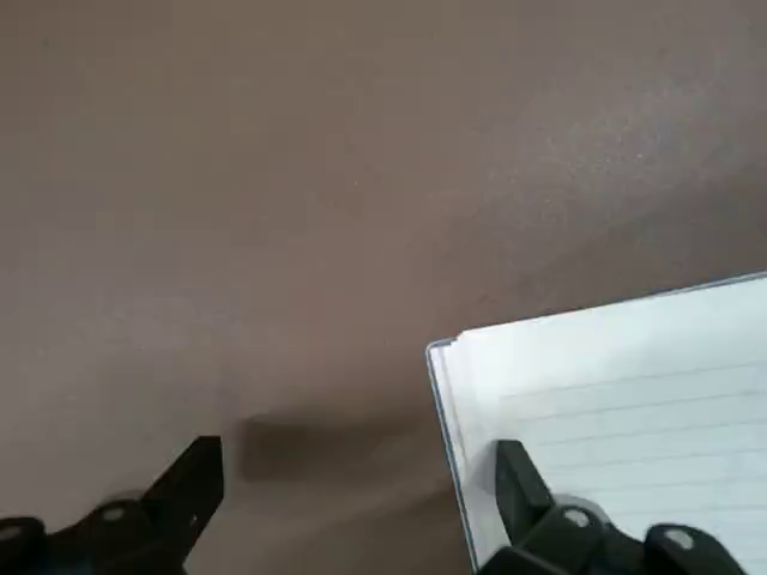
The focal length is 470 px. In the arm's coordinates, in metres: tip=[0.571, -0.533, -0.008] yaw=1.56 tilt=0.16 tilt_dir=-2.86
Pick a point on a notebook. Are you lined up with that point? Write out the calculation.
Notebook: pixel (632, 400)
Spot straight below the gripper: (360, 444)
Offset right in the image ≈ 0.083 m
Offset up in the image ≈ 0.018 m
Image right, in the arm's axes = (cos(yaw), sin(yaw)) = (cos(1.56), sin(1.56)) = (0.011, 1.000)
Image up, in the arm's axes = (-sin(yaw), cos(yaw)) = (-1.000, 0.011)
Move = offset right × image right + offset up × image up = 0.083 × (0.011, 1.000) + 0.018 × (-1.000, 0.011) = (-0.017, 0.083) m
New position = tip + move = (0.571, -0.533) + (-0.017, 0.083) = (0.554, -0.450) m
Distance to move = √((-0.017)² + 0.083²) = 0.085 m
Lined up (within 0.02 m)? 0.085 ≥ 0.02, so no
